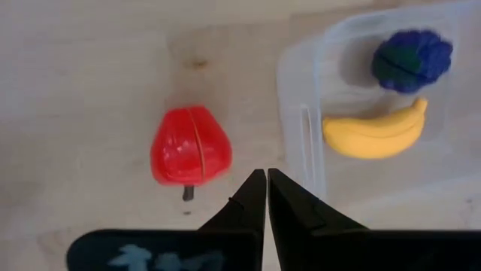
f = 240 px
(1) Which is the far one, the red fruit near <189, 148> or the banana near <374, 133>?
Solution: banana
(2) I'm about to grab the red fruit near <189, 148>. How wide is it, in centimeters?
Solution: 5.3
